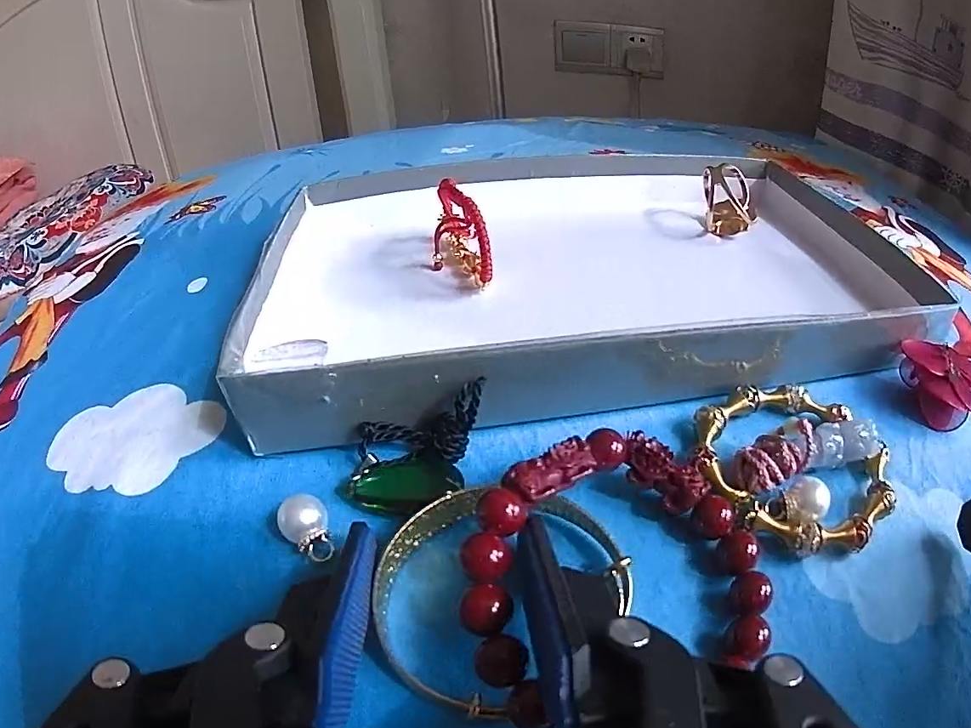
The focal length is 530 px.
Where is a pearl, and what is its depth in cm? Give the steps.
Location: (300, 519)
Opposite edges: (299, 493), (306, 555)
Apparent span = √((306 − 299)² + (555 − 493)²) = 62 px
Actual span ≈ 1.7 cm
Depth = focal length × actual span / apparent span = 530 × 1.7 / 62 = 14.5 cm
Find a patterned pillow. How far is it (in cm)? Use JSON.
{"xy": [31, 242], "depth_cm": 49.1}
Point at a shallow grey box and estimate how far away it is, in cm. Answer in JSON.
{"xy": [286, 407], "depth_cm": 14.9}
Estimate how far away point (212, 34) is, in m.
0.644
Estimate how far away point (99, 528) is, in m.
0.146
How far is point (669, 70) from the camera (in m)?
0.657
